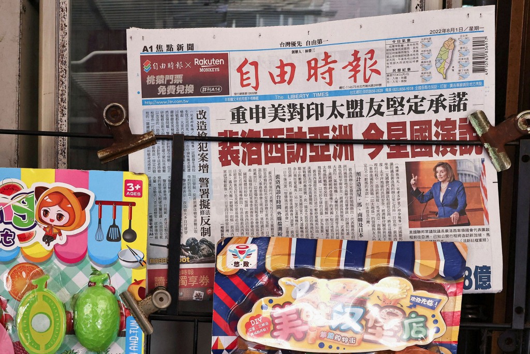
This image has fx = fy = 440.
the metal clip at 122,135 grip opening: 2.2 in.
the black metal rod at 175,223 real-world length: 6.9 in.
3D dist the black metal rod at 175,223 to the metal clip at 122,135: 4.0 in.
